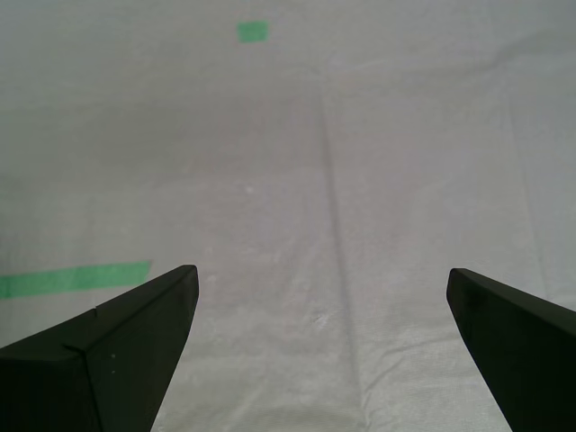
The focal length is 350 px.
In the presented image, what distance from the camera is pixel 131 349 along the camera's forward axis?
70mm

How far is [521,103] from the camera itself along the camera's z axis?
0.316 meters

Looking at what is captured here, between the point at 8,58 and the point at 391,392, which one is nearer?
the point at 391,392

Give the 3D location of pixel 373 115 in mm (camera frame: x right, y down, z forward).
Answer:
(72, -92, 313)

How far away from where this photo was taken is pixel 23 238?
11.52 inches

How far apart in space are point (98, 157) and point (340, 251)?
22.6 centimetres

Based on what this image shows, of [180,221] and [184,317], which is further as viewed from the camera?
[180,221]

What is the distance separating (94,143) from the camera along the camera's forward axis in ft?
1.001

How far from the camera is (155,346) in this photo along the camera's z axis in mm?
79

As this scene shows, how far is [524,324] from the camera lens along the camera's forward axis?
0.248 feet

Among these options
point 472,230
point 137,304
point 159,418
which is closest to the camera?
point 137,304

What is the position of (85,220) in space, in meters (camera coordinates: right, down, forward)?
(-0.178, 0.003, 0.296)

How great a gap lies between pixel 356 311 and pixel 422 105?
0.633 ft

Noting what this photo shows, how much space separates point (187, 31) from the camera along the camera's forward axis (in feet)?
1.055

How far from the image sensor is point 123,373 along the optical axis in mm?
68

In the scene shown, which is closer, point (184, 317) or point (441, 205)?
point (184, 317)

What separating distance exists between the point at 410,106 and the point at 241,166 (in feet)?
0.532

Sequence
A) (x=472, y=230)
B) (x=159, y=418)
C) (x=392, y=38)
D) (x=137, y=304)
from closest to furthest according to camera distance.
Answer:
1. (x=137, y=304)
2. (x=159, y=418)
3. (x=472, y=230)
4. (x=392, y=38)

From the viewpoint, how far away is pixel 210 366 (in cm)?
28.0

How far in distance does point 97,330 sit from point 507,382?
0.090m

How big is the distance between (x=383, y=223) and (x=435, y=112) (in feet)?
0.371

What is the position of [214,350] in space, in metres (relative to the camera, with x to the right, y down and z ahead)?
(-0.065, 0.108, 0.282)

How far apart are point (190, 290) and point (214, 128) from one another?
0.236 metres
